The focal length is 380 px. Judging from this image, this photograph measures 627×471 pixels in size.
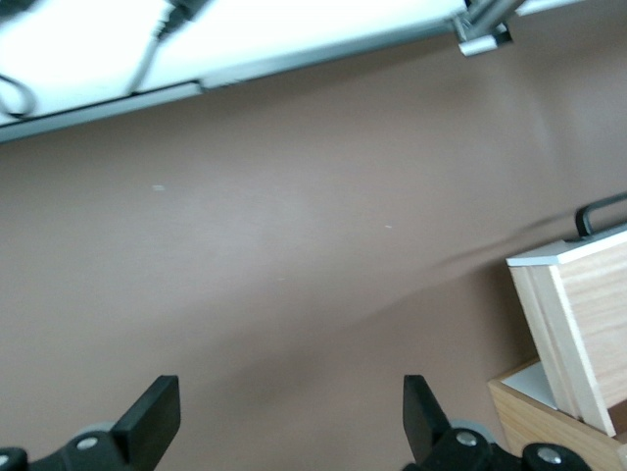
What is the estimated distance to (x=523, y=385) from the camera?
1.707 ft

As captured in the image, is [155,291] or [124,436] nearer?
[124,436]

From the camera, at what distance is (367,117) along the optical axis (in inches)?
20.57

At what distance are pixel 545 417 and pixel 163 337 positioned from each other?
0.474 m

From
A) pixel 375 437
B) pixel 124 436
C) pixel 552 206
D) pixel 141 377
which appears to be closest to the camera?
pixel 124 436

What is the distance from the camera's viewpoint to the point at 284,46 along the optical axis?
0.480 m

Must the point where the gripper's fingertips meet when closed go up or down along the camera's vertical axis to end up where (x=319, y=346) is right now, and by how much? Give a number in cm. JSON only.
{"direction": "down", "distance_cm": 7.9}

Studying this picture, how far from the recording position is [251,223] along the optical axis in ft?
1.606

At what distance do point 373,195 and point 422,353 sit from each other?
230 millimetres

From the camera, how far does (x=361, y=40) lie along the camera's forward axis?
51.7 cm

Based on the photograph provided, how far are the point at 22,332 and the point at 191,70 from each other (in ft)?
1.207

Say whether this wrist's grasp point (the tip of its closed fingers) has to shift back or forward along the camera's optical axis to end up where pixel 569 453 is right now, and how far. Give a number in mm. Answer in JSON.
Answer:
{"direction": "back", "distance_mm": 70}

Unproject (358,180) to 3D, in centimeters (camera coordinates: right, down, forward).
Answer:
(5.7, -8.1, 51.8)

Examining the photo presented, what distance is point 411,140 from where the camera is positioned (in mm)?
533

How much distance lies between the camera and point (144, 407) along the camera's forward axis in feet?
0.405

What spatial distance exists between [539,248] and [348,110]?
0.336m

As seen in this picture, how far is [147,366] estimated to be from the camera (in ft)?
1.515

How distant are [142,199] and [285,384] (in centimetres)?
29.5

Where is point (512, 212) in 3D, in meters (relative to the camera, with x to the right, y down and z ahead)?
(0.291, -0.041, 0.560)

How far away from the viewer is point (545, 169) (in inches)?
22.50

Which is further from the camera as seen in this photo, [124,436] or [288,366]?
[288,366]

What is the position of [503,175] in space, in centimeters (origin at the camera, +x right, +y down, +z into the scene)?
(27.6, -9.5, 55.8)

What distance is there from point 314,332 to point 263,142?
257 mm

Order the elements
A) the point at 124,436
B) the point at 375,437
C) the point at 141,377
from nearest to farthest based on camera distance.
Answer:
the point at 124,436 < the point at 141,377 < the point at 375,437

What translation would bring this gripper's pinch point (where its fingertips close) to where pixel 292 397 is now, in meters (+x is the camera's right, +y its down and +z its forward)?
(-0.021, 0.144, 0.329)

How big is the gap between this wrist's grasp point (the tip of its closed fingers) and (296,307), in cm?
33.5
